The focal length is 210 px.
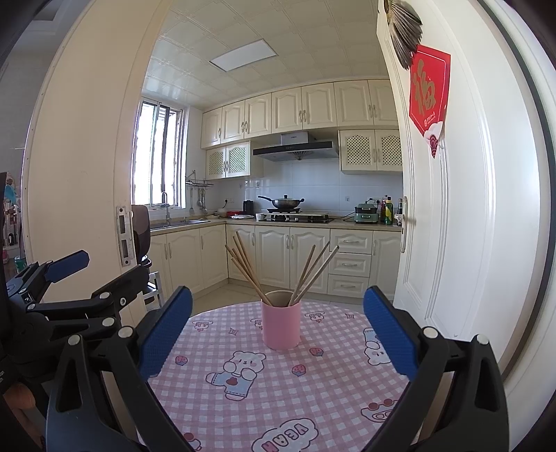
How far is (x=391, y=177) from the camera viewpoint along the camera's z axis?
6.849 feet

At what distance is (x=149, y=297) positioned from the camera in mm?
913

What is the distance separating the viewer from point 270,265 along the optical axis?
2.287 meters

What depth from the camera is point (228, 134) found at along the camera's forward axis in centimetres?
251.6

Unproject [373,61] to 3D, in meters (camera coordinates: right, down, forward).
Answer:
(0.912, -1.557, 1.428)

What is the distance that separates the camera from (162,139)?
2229mm

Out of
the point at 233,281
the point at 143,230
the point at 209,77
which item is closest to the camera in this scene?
the point at 143,230

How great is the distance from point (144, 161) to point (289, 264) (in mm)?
2002

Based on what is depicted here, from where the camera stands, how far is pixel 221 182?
3.097 metres

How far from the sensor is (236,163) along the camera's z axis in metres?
2.632

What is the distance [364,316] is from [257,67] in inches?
87.09

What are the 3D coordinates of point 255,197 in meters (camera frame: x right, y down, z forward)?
(-0.295, -0.385, 2.871)

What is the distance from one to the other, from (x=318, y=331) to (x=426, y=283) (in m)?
0.400

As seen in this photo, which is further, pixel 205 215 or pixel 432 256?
pixel 205 215

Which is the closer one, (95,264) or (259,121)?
(95,264)

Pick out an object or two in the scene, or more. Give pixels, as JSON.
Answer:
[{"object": "chopsticks", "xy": [248, 270]}]

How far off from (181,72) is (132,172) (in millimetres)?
1181

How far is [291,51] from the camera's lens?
143.2cm
